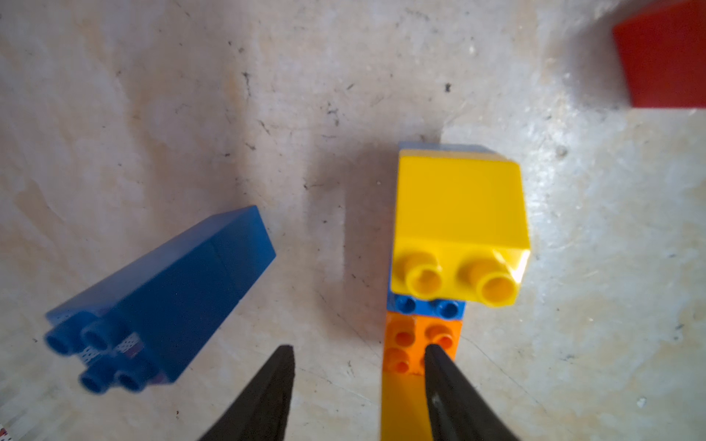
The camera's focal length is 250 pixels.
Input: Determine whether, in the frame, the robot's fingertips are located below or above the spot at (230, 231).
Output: below
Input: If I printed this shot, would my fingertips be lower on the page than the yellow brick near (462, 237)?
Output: yes
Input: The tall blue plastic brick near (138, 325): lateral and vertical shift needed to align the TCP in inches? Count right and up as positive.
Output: [-2.5, 1.1]
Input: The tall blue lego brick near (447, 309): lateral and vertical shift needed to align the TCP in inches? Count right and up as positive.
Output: [1.3, 0.7]
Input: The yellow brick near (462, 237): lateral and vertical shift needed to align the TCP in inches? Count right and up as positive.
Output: [1.0, 2.3]
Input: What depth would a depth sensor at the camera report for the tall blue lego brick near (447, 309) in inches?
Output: 3.7
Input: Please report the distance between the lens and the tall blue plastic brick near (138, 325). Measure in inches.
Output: 2.9
